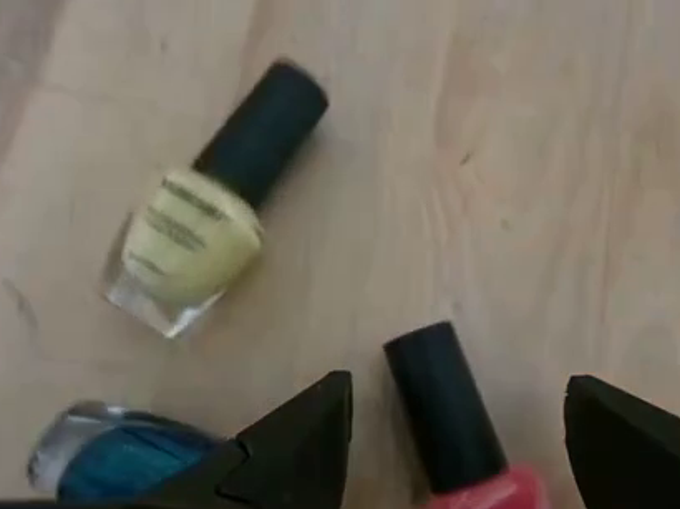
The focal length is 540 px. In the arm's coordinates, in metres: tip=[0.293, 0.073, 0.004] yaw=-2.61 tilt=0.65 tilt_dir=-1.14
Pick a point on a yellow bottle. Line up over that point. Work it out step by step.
Yellow bottle: at (188, 247)
Where the gripper would land: (454, 390)
Error right in the image ~ -0.053 m
Error up in the image ~ 0.026 m
Image right, in the arm's axes = (cos(yaw), sin(yaw)) = (cos(-2.61), sin(-2.61)) = (-0.862, -0.507)
Image up, in the arm's axes = (-sin(yaw), cos(yaw)) = (0.507, -0.862)
Move = error right * image right + error up * image up = -0.053 * (-0.862, -0.507) + 0.026 * (0.507, -0.862) = (0.059, 0.004) m
New position = tip + move = (0.293, 0.073) + (0.059, 0.004) = (0.352, 0.077) m
Length of the move = sqrt(0.059**2 + 0.004**2) = 0.059 m
Already lined up (within 0.02 m)? 0.059 >= 0.02, so no
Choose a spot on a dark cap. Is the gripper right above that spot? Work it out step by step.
Dark cap: at (456, 441)
Where the gripper would land: (454, 390)
Error right in the image ~ 0.001 m
Error up in the image ~ -0.010 m
Image right, in the arm's axes = (cos(yaw), sin(yaw)) = (cos(-2.61), sin(-2.61)) = (-0.862, -0.507)
Image up, in the arm's axes = (-sin(yaw), cos(yaw)) = (0.507, -0.862)
Move = error right * image right + error up * image up = 0.001 * (-0.862, -0.507) + (-0.010) * (0.507, -0.862) = (-0.006, 0.008) m
New position = tip + move = (0.293, 0.073) + (-0.006, 0.008) = (0.287, 0.081) m
Length of the move = sqrt((-0.006)**2 + 0.008**2) = 0.010 m
Lined up (within 0.02 m)? 0.010 < 0.02, so yes
